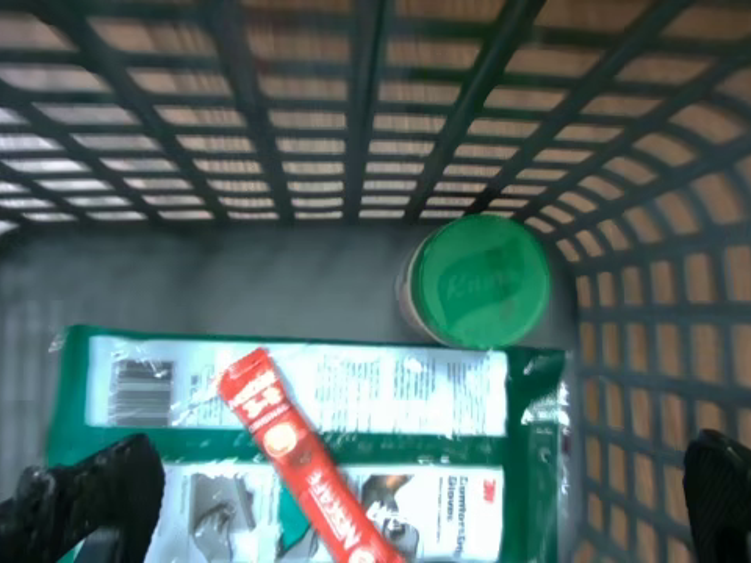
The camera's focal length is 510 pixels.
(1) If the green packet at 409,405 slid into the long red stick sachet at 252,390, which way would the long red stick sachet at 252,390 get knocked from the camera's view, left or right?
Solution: left
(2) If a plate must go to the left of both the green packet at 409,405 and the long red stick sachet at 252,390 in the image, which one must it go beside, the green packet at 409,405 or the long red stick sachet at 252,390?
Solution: the long red stick sachet
